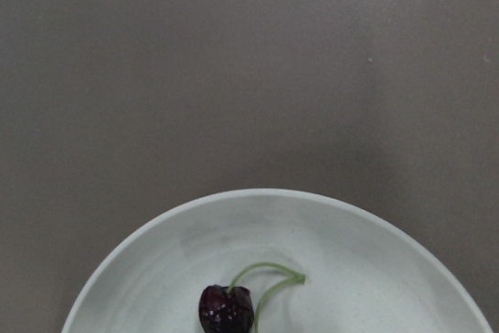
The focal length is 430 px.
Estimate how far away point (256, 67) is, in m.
0.218
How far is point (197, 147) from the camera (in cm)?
22.0
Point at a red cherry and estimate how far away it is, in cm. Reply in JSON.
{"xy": [227, 311], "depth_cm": 19.8}
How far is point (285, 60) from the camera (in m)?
0.216
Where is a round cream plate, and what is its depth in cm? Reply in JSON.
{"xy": [154, 273], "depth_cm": 20.7}
